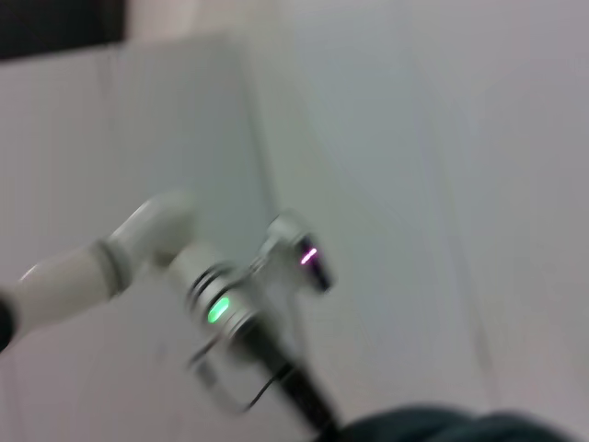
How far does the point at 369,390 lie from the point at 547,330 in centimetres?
48.7

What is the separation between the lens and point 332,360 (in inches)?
46.90

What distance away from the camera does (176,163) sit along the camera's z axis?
1490 millimetres

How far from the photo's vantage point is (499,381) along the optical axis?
72.6 centimetres

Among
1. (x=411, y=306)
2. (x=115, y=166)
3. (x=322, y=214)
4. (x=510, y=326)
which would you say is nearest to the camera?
(x=510, y=326)

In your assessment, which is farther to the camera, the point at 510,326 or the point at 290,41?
the point at 290,41

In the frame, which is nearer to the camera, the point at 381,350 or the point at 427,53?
the point at 427,53

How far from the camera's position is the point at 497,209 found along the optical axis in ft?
2.216

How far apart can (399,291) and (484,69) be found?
0.385 m

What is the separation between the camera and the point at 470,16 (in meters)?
0.662

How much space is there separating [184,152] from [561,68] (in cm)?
109.8

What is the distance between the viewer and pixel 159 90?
4.961 feet

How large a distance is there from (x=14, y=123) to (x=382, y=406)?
112.4 centimetres

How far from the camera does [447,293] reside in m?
0.790

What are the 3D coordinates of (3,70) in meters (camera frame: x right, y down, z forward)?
(-0.760, -0.390, 1.439)

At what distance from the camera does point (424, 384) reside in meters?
0.882

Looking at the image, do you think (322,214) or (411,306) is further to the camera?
(322,214)

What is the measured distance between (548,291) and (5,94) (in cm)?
136.3

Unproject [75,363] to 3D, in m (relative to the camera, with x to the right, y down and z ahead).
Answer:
(-0.541, 0.337, 1.349)

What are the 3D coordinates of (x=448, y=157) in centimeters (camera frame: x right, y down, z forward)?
(19.6, -8.7, 73.8)

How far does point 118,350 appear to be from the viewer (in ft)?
4.517

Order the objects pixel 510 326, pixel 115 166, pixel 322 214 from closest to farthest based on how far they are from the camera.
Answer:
pixel 510 326 → pixel 322 214 → pixel 115 166

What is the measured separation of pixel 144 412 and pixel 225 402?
0.639 ft
